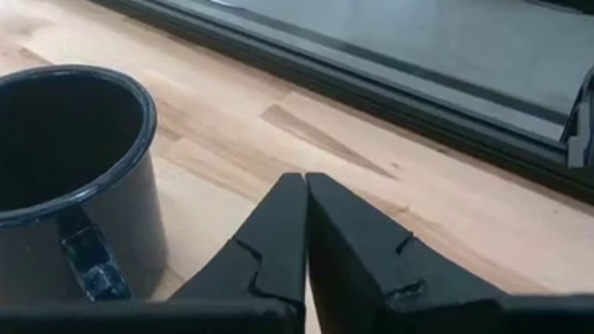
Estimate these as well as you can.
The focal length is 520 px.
required lateral move for the black mug at (21, 168) = left
fingertip plane to the black mug at (21, 168) (centimeters) = 13.4
